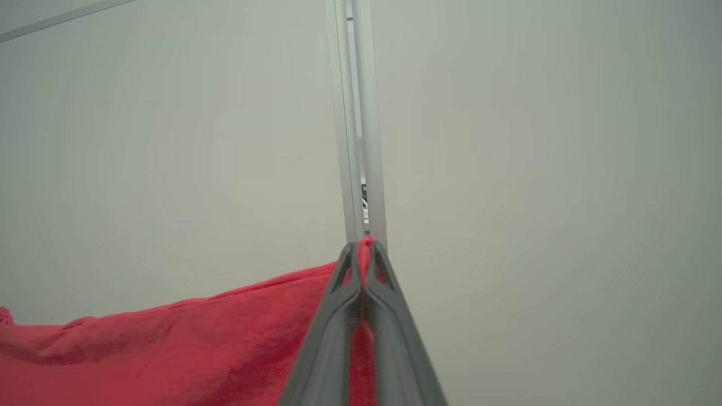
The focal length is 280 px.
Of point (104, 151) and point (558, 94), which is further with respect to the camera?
point (104, 151)

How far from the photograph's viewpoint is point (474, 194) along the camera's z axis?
478 mm

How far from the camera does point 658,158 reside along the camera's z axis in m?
0.407

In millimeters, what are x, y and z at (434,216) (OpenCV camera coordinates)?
(134, -18, 498)

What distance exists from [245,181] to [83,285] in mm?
494

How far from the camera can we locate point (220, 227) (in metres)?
0.577

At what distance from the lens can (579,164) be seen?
1.426ft

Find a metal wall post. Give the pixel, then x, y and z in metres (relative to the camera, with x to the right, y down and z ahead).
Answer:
(359, 124), at (-0.001, -0.185, 0.502)

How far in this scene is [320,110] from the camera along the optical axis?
20.19 inches

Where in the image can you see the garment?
(186, 349)

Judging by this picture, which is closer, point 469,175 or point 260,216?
point 469,175

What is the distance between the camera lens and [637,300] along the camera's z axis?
0.432m

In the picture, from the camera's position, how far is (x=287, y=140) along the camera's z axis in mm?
532

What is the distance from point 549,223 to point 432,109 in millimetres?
274

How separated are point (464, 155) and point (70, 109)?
2.823 feet

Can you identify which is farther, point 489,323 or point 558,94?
point 489,323

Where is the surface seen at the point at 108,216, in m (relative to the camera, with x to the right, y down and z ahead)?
(-0.568, -0.022, 0.612)

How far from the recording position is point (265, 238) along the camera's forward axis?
564 millimetres
